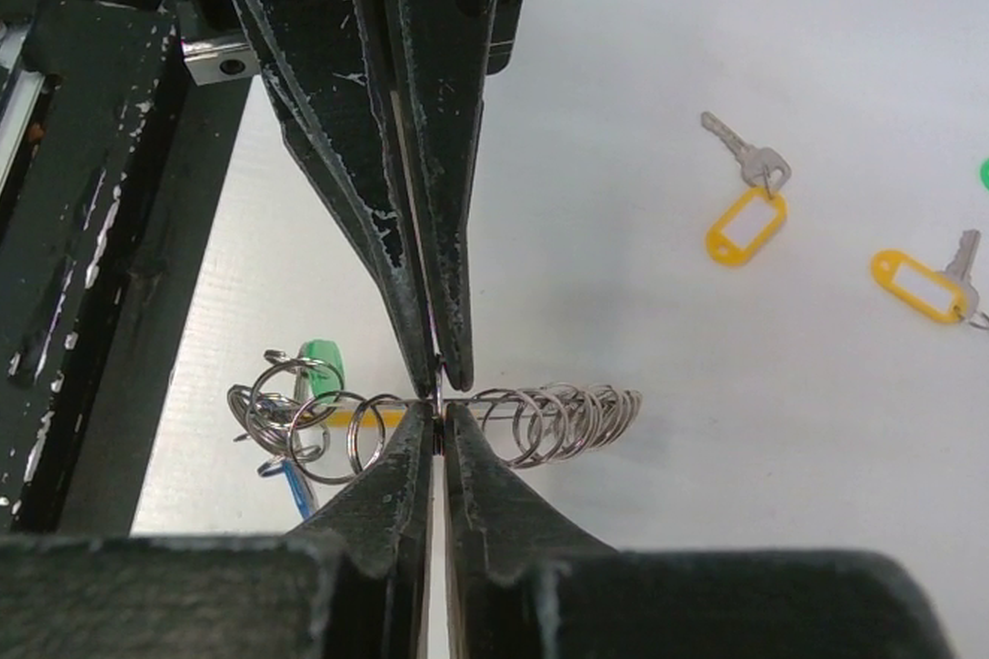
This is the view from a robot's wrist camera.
On which side should I place a label so it sits over the orange-tagged key seen at (750, 223), left or right? -> right
Measuring x from the photo's centre, increasing to the right, is the orange-tagged key seen at (750, 223)'s horizontal error positive or negative? -> positive
